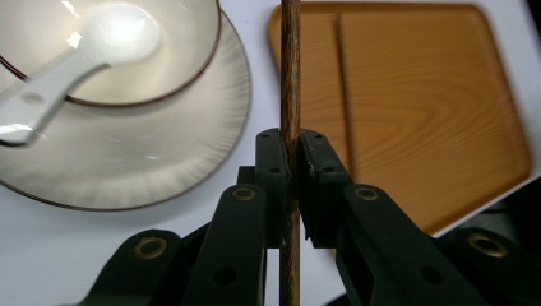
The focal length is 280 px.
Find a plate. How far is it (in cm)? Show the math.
Location: (115, 158)
Opposite edges: (36, 198), (249, 76)
Size in the image = sqrt((249 - 36)^2 + (198 - 76)^2) = 245 px
Real size ≈ 15.5 cm
Depth = focal length * real size / size in the image = 280 * 15.5 / 245 = 17.7 cm
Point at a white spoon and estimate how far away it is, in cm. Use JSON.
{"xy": [119, 41], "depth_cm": 18.8}
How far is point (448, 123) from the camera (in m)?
0.348
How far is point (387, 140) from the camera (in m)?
0.300
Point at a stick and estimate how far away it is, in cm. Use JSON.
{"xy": [290, 75], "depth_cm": 9.6}
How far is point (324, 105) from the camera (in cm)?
27.2
